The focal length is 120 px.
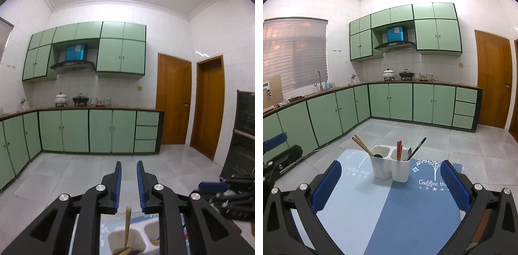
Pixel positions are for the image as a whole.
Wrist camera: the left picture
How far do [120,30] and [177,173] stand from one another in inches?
97.72

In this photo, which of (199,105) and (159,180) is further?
(199,105)

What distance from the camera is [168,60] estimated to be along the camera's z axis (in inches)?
88.10

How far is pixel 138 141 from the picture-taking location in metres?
1.967

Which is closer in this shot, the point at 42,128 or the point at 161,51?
the point at 42,128

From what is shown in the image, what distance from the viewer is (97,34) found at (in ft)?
5.122

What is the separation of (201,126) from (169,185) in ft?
5.997

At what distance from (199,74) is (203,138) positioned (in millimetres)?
1466

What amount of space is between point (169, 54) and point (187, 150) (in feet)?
7.107

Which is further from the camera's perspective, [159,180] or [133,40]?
[133,40]

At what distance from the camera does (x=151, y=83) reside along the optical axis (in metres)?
2.316

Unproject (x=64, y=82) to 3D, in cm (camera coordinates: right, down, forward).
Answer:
(-127.4, -92.1, 207.8)

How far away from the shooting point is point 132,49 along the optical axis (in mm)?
1709

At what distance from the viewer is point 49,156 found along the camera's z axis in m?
1.689

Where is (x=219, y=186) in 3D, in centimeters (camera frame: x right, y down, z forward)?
(14.8, 9.4, 13.4)

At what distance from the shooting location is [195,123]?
2.476 m

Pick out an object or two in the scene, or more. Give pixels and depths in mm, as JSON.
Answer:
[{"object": "white holder", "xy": [141, 233], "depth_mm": 177}]

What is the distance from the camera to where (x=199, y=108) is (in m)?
2.401
